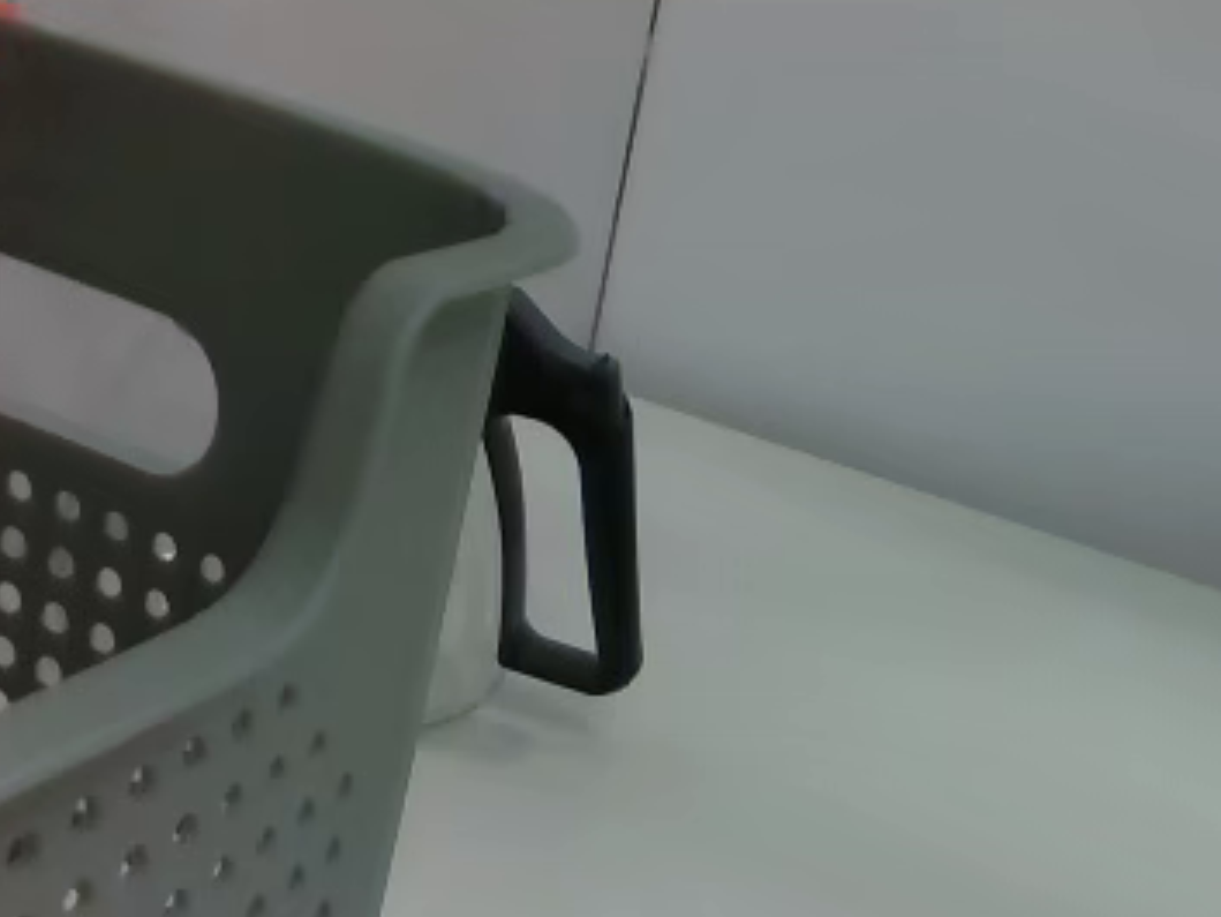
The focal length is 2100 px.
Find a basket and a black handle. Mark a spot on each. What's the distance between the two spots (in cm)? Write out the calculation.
Basket: at (46, 721), depth ≈ 20.4 cm
Black handle: at (562, 385), depth ≈ 54.5 cm
Difference across the image ≈ 9.1 cm
Depth difference = 54.5 − 20.4 = 34.1 cm
Distance = √(difference across the image² + depth difference²) = √(9.1² + 34.1²) = 35.3 cm
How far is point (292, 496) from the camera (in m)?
0.242
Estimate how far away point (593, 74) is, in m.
0.872
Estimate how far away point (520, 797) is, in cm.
56.0
